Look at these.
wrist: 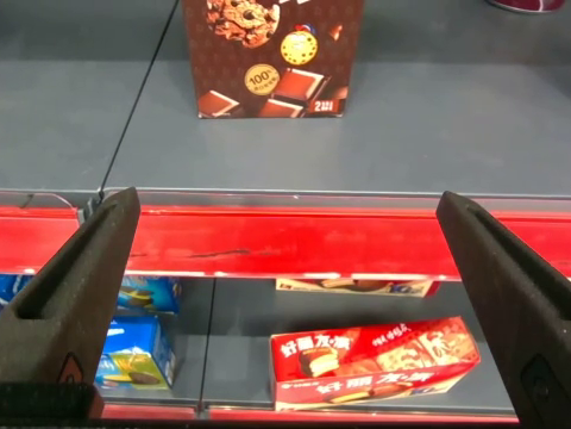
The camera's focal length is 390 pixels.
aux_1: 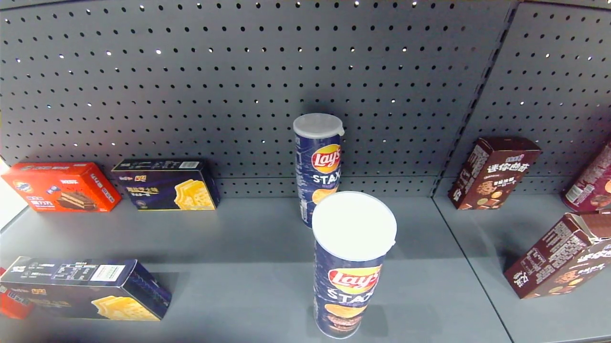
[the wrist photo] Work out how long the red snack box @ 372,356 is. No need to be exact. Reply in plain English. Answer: I'd guess 25cm.
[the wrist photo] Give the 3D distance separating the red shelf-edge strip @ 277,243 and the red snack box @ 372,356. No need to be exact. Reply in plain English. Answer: Roughly 32cm in a straight line.
